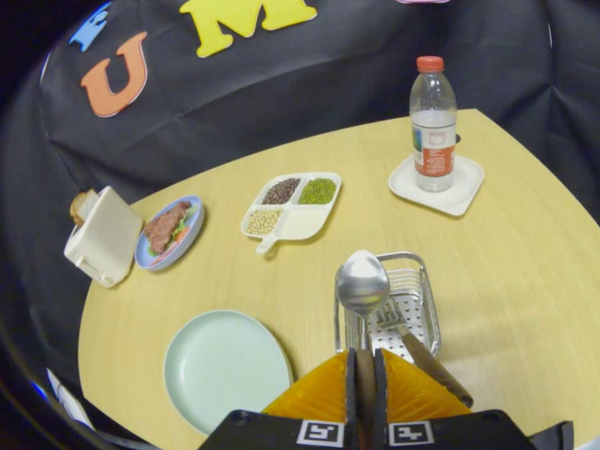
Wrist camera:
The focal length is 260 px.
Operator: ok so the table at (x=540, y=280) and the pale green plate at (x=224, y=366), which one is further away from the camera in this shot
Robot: the pale green plate
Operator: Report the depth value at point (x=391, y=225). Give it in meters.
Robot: 0.354 m
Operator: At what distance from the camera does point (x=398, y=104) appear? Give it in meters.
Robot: 0.685 m
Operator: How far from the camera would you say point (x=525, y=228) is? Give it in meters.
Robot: 0.257 m
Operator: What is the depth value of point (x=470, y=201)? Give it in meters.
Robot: 0.316 m
